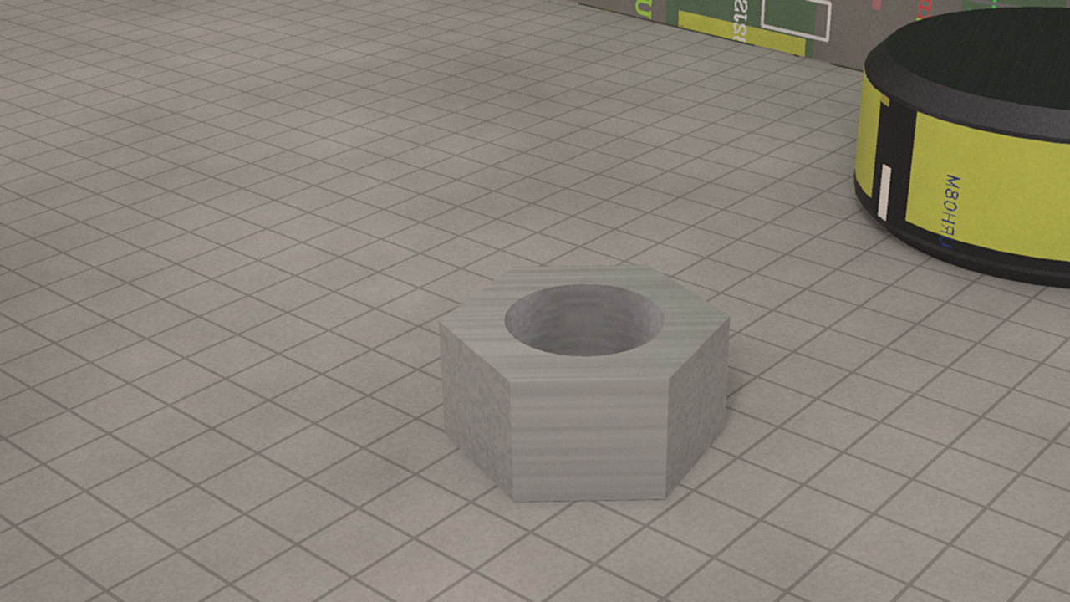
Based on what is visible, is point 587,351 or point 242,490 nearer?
point 242,490

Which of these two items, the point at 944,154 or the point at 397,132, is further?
the point at 397,132

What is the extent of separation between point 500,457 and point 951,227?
0.113m

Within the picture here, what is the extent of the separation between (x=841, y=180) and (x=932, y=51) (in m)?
0.041

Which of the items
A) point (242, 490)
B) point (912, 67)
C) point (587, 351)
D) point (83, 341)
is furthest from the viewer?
point (912, 67)

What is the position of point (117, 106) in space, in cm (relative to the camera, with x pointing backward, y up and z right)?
(-37.5, 5.3, -11.3)

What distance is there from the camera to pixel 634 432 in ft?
0.648

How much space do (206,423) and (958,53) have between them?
0.549 ft

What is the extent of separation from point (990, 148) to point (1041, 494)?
0.257 ft

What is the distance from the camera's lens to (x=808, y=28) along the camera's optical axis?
0.399 m

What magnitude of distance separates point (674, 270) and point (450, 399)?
7.5cm

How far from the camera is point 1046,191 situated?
0.831 ft

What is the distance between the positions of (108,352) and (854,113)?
203mm

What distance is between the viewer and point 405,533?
196 mm

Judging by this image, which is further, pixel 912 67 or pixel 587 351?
pixel 912 67

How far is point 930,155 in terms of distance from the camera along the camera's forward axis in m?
0.266

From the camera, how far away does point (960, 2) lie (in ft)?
1.184

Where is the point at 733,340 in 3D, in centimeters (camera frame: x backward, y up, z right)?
(-24.7, -0.7, 3.5)

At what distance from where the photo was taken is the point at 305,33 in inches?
17.28

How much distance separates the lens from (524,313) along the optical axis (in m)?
0.219

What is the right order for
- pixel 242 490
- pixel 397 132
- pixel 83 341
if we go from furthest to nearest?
pixel 397 132 > pixel 83 341 > pixel 242 490

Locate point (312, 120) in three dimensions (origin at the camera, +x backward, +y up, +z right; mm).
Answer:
(-361, 47, -58)

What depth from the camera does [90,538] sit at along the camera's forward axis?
19.7 centimetres
